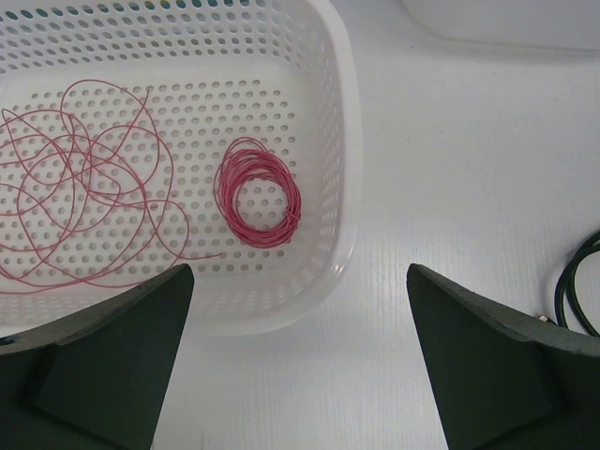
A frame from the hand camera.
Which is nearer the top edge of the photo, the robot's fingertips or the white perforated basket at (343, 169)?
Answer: The white perforated basket at (343, 169).
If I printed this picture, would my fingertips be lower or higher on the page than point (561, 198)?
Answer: Lower.
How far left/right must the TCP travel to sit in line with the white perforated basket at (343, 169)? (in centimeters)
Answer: Right 2.7 centimeters.
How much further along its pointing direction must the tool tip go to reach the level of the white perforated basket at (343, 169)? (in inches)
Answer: 3.6 inches.
